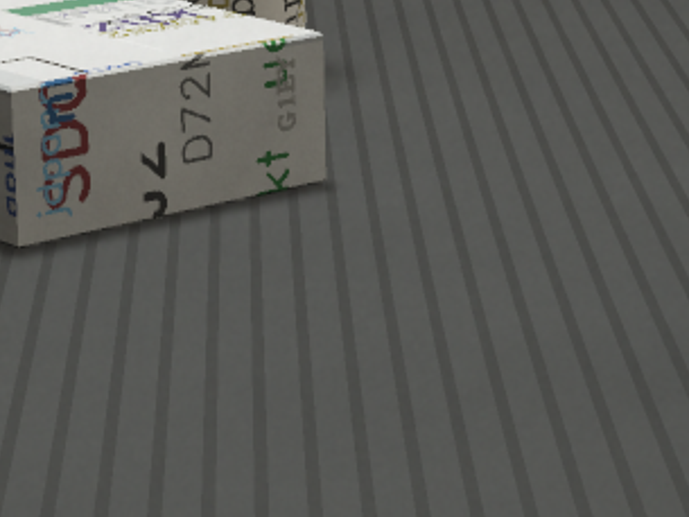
[request] the depth at point [500, 109] in centimetres?
[reply] 81.0 centimeters
[request] Using depth, how far is point [525, 278] from point [256, 44] in centimetres?
[reply] 9.9 centimeters
[request] Please compute the straight-line distance between point [213, 68] and point [30, 138]. In centimetres, please.
[reply] 5.1 centimeters
[request] Quick one: depth of point [256, 44] in centimetres?
[reply] 71.8 centimeters
